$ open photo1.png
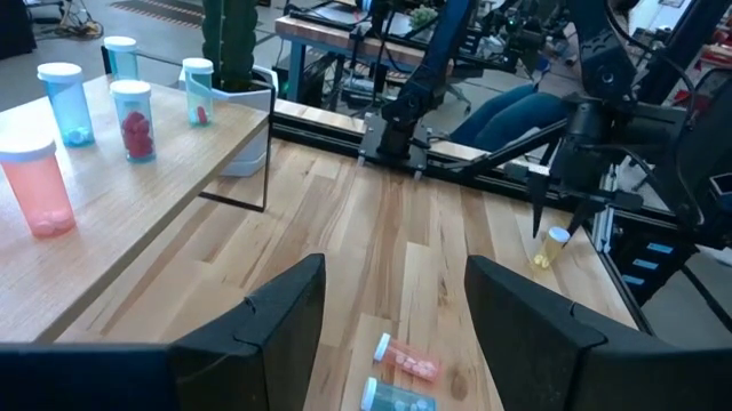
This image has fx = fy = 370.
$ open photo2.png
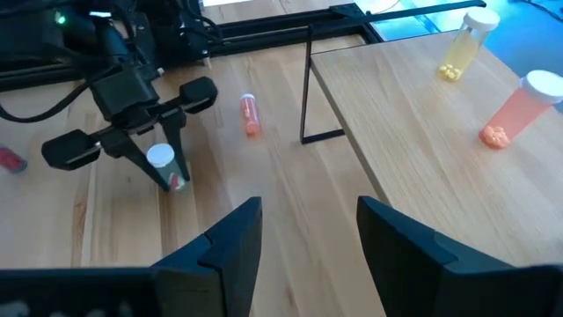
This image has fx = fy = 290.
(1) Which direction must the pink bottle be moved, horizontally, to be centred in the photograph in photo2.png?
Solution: Left.
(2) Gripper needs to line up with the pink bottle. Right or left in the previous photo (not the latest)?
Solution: Left.
